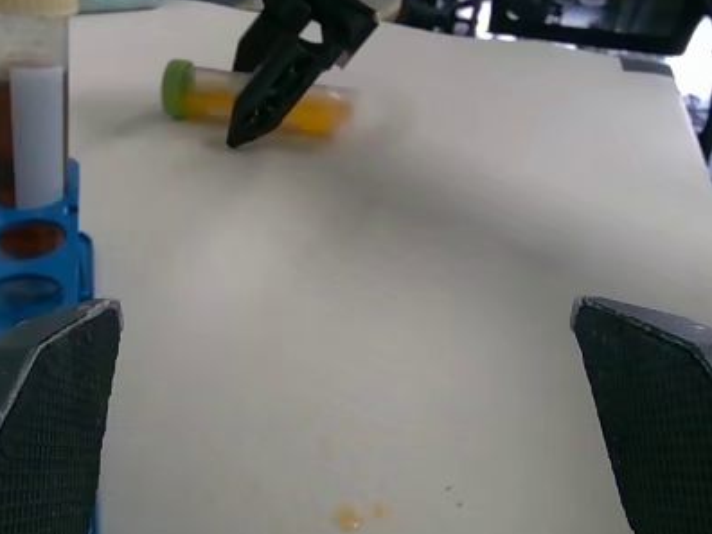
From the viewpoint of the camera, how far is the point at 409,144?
0.419 metres

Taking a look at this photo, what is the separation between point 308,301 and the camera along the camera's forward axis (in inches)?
11.31

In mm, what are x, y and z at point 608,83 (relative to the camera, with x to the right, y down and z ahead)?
(187, -137, 547)

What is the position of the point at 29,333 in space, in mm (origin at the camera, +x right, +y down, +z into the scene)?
(-37, 8, 77)

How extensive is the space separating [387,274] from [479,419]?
8.6 cm

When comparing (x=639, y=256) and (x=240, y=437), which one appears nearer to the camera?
(x=240, y=437)

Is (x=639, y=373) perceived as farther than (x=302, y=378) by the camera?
No

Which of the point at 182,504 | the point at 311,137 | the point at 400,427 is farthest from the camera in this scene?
the point at 311,137

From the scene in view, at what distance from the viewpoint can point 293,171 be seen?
37.9cm

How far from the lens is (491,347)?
10.74 inches

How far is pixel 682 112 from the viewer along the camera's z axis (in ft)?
1.678

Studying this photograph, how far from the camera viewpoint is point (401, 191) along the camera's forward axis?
372mm

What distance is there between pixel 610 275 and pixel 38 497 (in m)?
0.294

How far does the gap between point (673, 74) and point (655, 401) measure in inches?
22.34

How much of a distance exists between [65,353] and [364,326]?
0.202 metres

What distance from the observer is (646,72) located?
1.906 ft

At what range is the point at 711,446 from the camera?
0.075m

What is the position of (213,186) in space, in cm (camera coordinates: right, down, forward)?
(-7.4, -4.1, 35.9)

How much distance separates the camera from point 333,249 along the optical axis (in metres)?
0.321

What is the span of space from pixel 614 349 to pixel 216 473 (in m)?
0.150

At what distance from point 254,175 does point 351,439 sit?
0.184 m

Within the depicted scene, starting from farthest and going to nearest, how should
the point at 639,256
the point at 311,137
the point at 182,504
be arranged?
the point at 311,137 → the point at 639,256 → the point at 182,504

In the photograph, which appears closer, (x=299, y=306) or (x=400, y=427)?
(x=400, y=427)
